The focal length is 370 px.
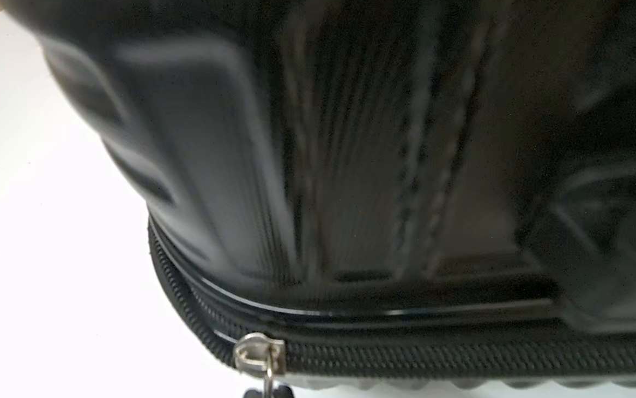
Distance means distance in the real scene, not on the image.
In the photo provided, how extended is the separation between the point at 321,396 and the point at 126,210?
0.586 feet

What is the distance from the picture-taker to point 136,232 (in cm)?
24.1

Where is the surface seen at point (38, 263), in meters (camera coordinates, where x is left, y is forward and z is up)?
(0.198, 0.229, -0.043)

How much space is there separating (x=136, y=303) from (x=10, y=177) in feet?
0.605

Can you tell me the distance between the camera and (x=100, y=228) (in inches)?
9.60

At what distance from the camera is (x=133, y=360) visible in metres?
0.192

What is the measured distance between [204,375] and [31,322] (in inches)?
4.88

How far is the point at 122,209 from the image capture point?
0.827 feet

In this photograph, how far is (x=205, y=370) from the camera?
0.189m

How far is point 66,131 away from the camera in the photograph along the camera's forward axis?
12.05 inches

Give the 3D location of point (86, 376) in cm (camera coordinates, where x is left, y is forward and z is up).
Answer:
(13.1, 18.7, -9.4)

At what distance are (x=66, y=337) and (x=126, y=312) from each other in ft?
0.127

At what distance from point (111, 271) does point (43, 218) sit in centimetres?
8.5

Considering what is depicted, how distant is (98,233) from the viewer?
24.1cm

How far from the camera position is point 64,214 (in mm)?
252

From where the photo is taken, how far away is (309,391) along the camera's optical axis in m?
0.185

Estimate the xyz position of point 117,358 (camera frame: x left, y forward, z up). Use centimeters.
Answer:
(11.6, 19.3, -8.5)
